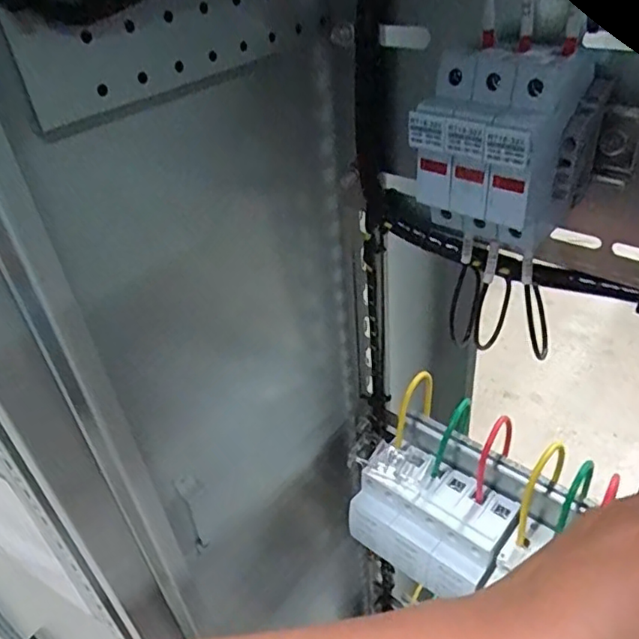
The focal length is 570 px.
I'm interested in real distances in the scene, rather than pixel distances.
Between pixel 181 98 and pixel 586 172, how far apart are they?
0.192m

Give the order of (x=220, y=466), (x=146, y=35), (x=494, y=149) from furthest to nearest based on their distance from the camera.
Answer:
(x=220, y=466) → (x=146, y=35) → (x=494, y=149)

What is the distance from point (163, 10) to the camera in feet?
0.815

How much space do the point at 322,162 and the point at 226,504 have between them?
25.5 centimetres

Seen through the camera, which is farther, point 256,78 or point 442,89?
point 256,78

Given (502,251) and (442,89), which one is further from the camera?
(502,251)

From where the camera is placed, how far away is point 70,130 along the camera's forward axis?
23.4 cm

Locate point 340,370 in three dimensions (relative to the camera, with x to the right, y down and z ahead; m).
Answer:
(0.018, 0.043, 0.487)

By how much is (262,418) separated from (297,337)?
67 mm

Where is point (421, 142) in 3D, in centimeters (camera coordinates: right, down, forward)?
(4.4, -7.6, 24.5)

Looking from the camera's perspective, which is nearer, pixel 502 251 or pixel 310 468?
pixel 502 251

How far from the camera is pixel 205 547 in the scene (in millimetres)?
412

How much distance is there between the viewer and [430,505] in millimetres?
416

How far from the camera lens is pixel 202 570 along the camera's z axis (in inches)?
16.40

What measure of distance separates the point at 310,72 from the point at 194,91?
3.34 inches

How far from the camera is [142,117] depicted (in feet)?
0.862

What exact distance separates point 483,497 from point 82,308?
0.304 metres

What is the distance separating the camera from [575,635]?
198mm

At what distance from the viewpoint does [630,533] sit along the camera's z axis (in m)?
0.207

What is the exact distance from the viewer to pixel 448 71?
244 millimetres

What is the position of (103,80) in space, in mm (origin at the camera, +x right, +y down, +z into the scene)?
(-90, -99, 238)

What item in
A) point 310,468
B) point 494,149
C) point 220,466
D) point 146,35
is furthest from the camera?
point 310,468

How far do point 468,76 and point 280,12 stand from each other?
116mm
